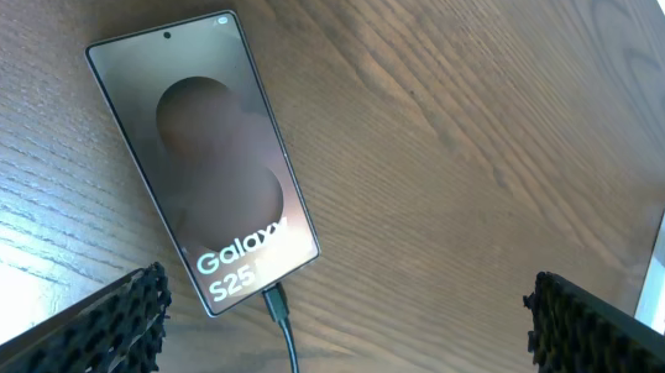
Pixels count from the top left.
depth at the phone: 0.21 metres
the phone physical width: 0.08 metres
est. length of the phone: 0.16 metres
